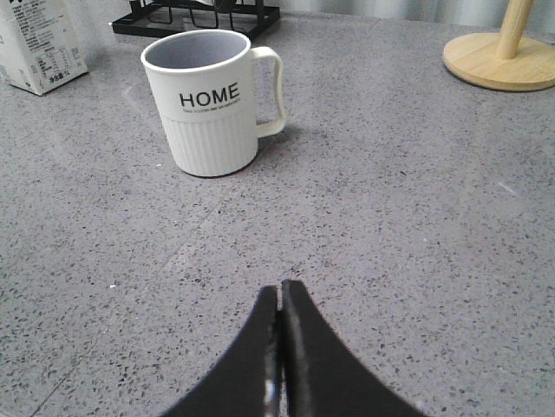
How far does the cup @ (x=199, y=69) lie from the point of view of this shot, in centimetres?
28 cm

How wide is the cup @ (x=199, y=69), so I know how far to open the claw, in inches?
4 in

